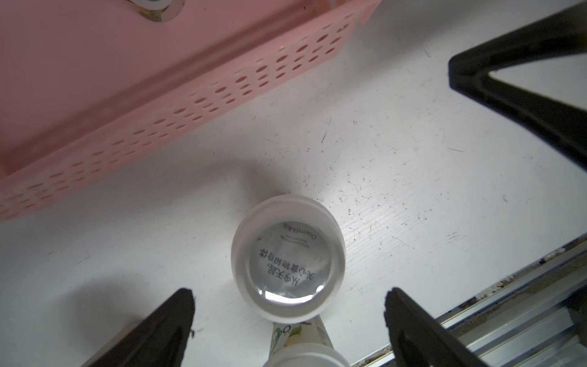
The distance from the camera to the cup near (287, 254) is 0.118 metres.
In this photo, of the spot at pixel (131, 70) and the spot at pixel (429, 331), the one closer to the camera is the spot at pixel (429, 331).
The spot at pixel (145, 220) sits 0.190 metres from the camera.
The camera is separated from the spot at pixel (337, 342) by 0.209 metres.
